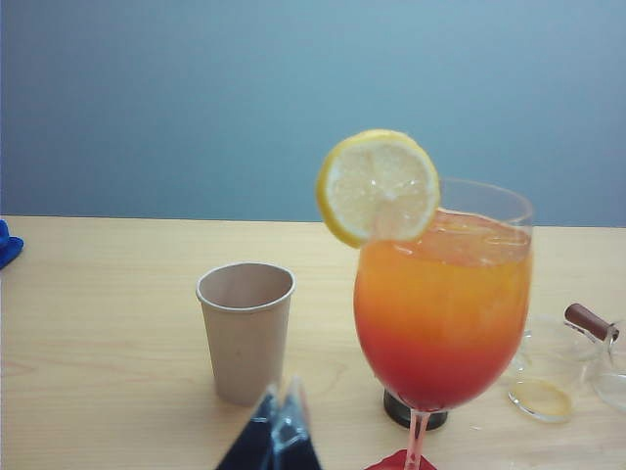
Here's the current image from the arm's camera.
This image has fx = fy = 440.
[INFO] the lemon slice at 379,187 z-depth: 18.5 centimetres
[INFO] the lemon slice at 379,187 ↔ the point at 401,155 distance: 1.7 centimetres
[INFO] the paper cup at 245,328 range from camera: 31.3 centimetres
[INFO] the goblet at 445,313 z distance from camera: 17.2 centimetres
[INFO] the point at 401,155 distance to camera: 18.7 centimetres
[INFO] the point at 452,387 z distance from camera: 18.6 centimetres
